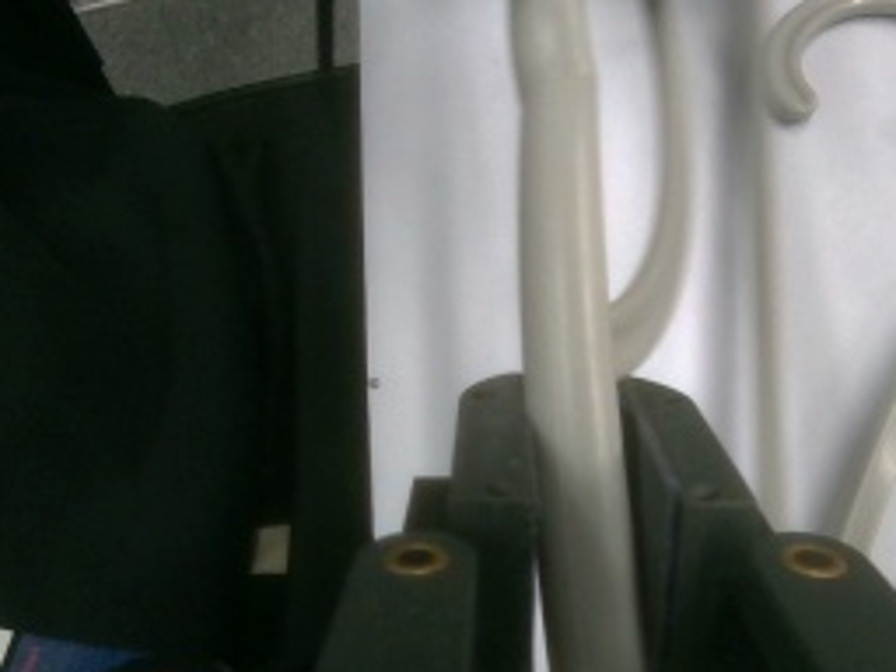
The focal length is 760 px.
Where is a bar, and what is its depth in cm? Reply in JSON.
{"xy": [565, 316], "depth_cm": 9.8}
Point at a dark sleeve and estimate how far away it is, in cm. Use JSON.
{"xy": [22, 400], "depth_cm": 24.4}
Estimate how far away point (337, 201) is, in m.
0.334
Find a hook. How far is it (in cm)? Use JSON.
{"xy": [880, 5], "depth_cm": 22.9}
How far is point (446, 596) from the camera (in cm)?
6.4
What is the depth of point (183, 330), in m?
0.285
